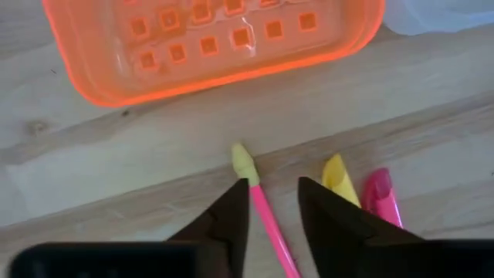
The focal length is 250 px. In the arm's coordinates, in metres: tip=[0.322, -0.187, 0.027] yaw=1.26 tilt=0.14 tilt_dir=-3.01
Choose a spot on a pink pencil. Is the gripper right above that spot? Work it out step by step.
Pink pencil: pixel (242, 161)
Spot straight below the gripper: (270, 162)
Gap right in the picture ≈ -0.015 m
Gap up in the picture ≈ 0.001 m
Picture right, in the arm's axes = (cos(yaw), sin(yaw)) = (cos(1.26), sin(1.26)) = (0.306, 0.952)
Picture up, in the arm's axes = (-sin(yaw), cos(yaw)) = (-0.952, 0.306)
Move = gap right * picture right + gap up * picture up = -0.015 * (0.306, 0.952) + 0.001 * (-0.952, 0.306) = (-0.006, -0.014) m
Goal = tip + move = (0.322, -0.187) + (-0.006, -0.014) = (0.316, -0.201) m
Distance to move = sqrt((-0.006)^2 + (-0.014)^2) = 0.015 m
Lined up (within 0.02 m)? 0.015 < 0.02, so yes
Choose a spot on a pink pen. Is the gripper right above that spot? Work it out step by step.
Pink pen: pixel (380, 200)
Spot straight below the gripper: (270, 162)
Gap right in the picture ≈ 0.059 m
Gap up in the picture ≈ -0.018 m
Picture right, in the arm's axes = (cos(yaw), sin(yaw)) = (cos(1.26), sin(1.26)) = (0.306, 0.952)
Picture up, in the arm's axes = (-sin(yaw), cos(yaw)) = (-0.952, 0.306)
Move = gap right * picture right + gap up * picture up = 0.059 * (0.306, 0.952) + (-0.018) * (-0.952, 0.306) = (0.035, 0.051) m
Goal = tip + move = (0.322, -0.187) + (0.035, 0.051) = (0.357, -0.136) m
Distance to move = sqrt(0.035^2 + 0.051^2) = 0.062 m
Lined up (within 0.02 m)? 0.062 >= 0.02, so no
